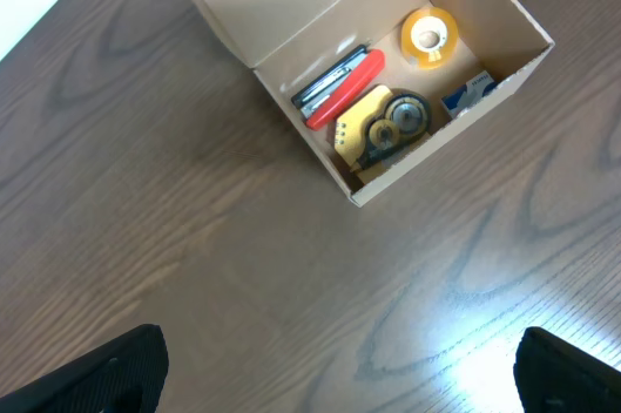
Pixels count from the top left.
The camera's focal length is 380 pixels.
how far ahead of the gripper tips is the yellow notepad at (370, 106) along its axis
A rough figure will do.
32 cm
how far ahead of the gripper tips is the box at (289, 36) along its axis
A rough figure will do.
27 cm
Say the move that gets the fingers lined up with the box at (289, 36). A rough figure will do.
Left by 4 cm, up by 6 cm
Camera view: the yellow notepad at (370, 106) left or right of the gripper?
Right
